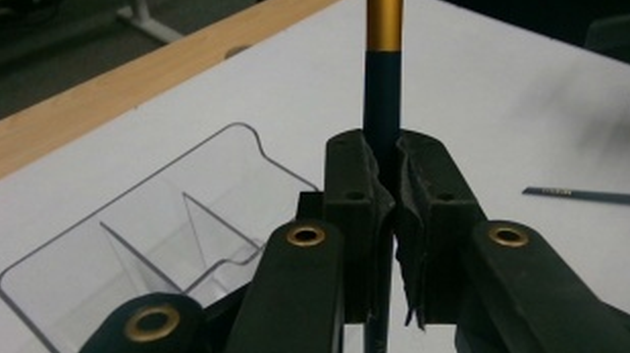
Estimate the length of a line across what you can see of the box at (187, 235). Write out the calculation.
Actual span ≈ 12.8 cm
Opposite edges: (34, 334), (290, 169)
Span in pixels = √((290 − 34)² + (334 − 169)²) = 305 px
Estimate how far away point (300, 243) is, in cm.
7.0
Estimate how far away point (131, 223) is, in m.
0.207
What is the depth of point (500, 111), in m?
0.431
